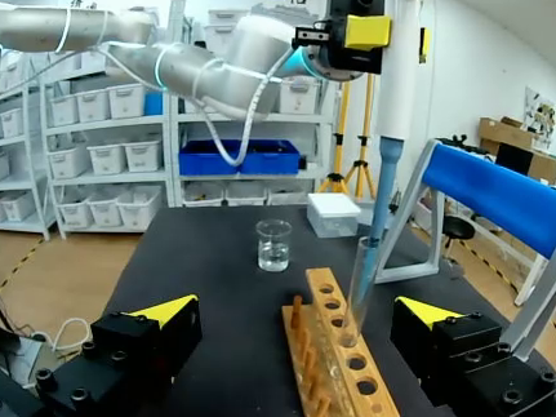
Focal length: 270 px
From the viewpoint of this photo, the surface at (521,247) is 6.5ft away.
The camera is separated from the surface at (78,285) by 4.6ft.
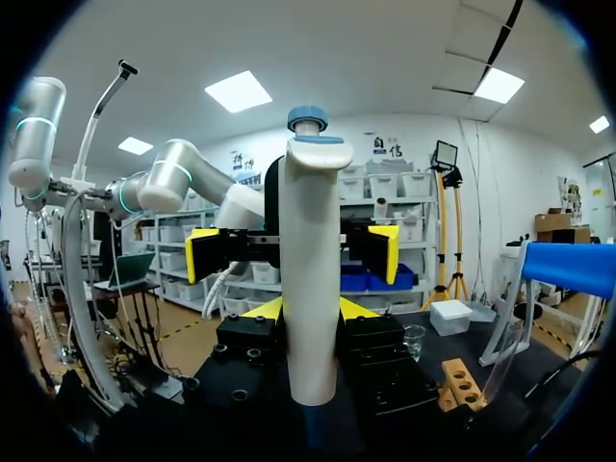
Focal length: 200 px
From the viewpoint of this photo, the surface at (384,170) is 7.5ft away.
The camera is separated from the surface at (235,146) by 9.3ft.
